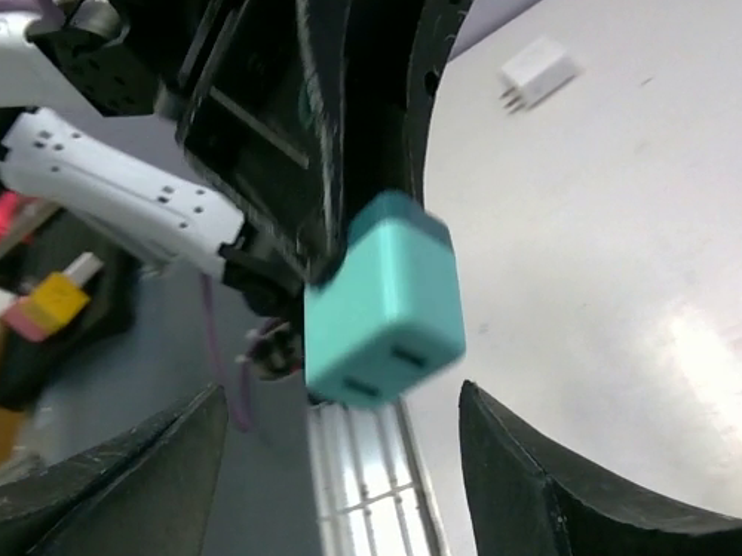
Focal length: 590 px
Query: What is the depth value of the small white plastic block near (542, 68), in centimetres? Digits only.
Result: 58.2
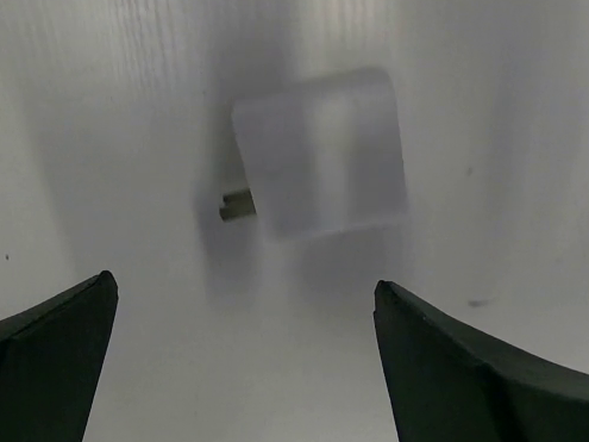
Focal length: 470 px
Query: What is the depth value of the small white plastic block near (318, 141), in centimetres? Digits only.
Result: 16.2
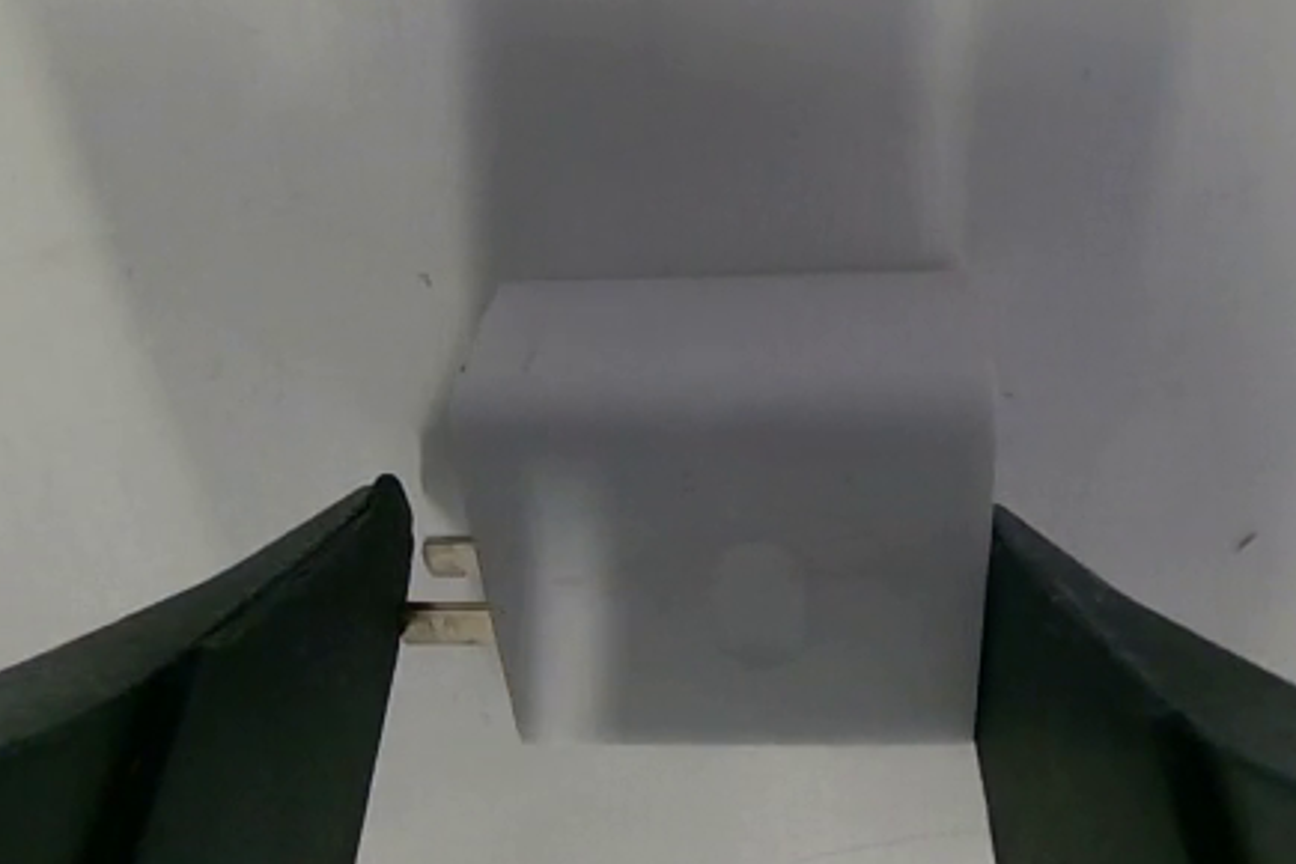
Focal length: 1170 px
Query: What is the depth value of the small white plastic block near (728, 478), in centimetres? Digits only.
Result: 11.6
